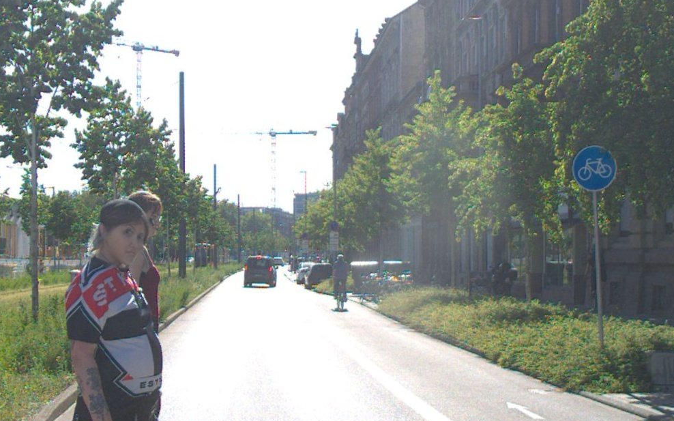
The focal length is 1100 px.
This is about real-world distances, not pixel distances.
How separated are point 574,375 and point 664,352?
1.17m

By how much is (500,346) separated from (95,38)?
834cm

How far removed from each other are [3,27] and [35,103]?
121cm

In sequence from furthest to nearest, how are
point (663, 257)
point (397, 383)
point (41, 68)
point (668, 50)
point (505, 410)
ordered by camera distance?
point (663, 257) > point (668, 50) > point (41, 68) > point (397, 383) > point (505, 410)

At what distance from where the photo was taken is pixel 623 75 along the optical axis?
16282 millimetres

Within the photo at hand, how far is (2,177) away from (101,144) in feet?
106

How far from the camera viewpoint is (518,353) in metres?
18.0

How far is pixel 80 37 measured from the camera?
52.2ft

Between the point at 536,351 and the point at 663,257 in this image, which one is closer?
the point at 536,351

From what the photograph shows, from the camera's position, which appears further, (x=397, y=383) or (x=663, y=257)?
(x=663, y=257)

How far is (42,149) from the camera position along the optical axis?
16.6 meters

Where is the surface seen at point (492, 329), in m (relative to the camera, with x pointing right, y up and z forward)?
(3.05, -2.23, 21.84)

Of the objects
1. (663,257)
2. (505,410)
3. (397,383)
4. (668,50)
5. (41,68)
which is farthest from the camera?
(663,257)

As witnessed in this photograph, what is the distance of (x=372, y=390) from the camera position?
13853 mm

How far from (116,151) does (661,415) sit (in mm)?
16406

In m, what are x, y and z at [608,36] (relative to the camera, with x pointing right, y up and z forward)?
(3.88, 2.37, 16.19)

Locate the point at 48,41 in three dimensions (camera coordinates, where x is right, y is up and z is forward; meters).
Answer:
(-4.38, 2.45, 16.64)

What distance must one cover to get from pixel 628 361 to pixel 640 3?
478cm

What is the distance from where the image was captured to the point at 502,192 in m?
27.2

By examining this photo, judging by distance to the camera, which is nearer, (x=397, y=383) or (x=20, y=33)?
(x=397, y=383)

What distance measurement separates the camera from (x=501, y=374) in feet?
53.9

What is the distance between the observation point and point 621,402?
1308cm

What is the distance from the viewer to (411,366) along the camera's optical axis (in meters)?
17.3
